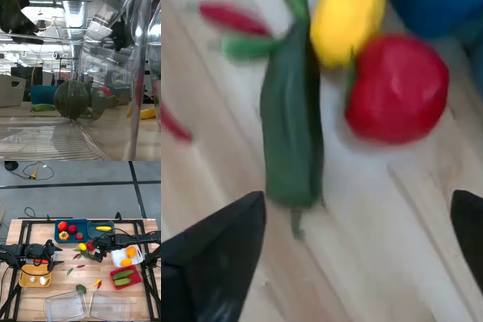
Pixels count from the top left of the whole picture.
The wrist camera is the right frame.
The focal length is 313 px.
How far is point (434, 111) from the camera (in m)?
0.179
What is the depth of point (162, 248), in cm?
6.5
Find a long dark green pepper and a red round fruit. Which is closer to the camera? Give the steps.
Long dark green pepper: at (290, 122), depth ≈ 19.9 cm
Red round fruit: at (396, 85), depth ≈ 17.1 cm
Depths: 17.1 < 19.9
Closer to the camera: red round fruit
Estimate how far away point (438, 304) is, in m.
0.222
